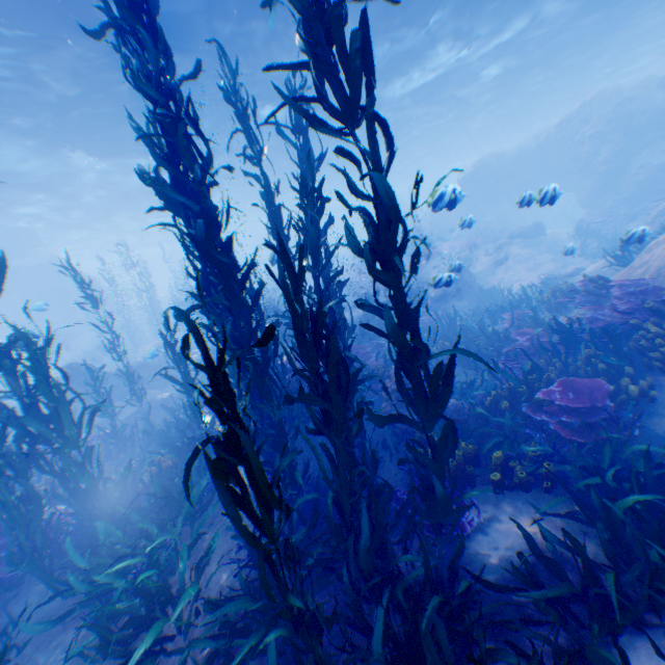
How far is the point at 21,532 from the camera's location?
5.08 metres

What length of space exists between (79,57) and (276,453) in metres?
15.1

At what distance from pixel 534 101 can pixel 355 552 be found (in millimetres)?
39444

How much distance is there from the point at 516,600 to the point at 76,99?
65.8 feet

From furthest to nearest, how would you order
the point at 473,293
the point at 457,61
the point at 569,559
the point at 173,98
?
the point at 457,61 → the point at 473,293 → the point at 173,98 → the point at 569,559

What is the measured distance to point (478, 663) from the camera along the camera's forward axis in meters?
2.38

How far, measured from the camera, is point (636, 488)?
3875mm

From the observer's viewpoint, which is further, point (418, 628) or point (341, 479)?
point (341, 479)

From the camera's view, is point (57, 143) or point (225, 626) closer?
point (225, 626)

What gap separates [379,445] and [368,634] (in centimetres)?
374

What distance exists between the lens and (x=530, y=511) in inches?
189

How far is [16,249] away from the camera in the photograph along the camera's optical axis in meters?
26.7

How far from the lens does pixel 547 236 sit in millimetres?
21297

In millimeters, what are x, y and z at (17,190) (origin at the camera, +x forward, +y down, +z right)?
(20609, -8791, -19547)

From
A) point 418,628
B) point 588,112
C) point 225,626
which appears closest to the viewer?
point 418,628

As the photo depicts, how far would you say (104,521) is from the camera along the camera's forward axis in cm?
516

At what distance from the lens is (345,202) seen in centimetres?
330

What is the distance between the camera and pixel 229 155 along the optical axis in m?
23.9

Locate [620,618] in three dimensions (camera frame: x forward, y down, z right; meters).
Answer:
(2.77, 2.39, 2.40)

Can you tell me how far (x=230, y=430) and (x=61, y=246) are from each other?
4912cm

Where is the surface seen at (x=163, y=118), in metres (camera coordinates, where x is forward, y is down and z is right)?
(3.84, -2.47, -1.95)

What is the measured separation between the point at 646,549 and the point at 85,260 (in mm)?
66343
